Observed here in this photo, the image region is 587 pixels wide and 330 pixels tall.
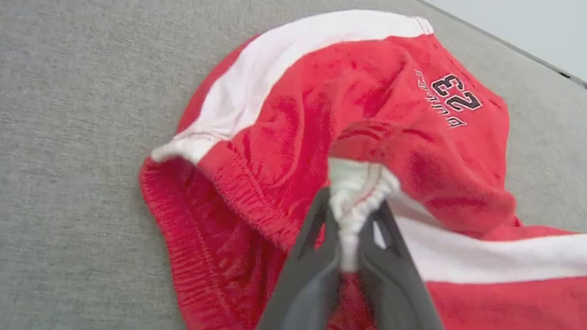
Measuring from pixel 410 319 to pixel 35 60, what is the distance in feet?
0.60

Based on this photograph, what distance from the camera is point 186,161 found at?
172 millimetres

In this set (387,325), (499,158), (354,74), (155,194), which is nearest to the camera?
(387,325)

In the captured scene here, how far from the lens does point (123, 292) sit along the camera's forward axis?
147mm

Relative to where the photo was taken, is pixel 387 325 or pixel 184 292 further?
pixel 184 292

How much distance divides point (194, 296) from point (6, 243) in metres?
0.07

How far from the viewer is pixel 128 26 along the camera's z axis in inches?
8.15

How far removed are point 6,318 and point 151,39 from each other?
0.14m

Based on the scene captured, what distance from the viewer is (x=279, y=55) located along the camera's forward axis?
22.9 cm

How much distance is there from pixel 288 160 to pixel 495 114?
0.673 ft

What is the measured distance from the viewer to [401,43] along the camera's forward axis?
30.3 centimetres

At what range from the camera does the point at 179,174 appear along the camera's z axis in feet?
0.56

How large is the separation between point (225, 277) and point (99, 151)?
72mm

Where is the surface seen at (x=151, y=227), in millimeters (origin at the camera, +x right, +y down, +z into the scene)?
(-55, 25, 161)

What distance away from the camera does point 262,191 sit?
0.576ft

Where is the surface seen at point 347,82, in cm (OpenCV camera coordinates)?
(3.3, -5.0, 23.7)

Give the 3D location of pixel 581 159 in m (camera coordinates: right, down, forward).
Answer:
(0.294, -0.006, 0.373)

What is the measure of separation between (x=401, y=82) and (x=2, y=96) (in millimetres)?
209

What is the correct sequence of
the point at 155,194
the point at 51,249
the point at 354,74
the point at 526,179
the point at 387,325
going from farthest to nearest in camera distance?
1. the point at 526,179
2. the point at 354,74
3. the point at 155,194
4. the point at 51,249
5. the point at 387,325

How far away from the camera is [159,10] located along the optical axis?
223mm

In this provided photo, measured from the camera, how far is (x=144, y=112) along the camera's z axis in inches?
7.28

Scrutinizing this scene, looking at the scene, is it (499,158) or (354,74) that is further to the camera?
(499,158)

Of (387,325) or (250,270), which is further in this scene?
(250,270)
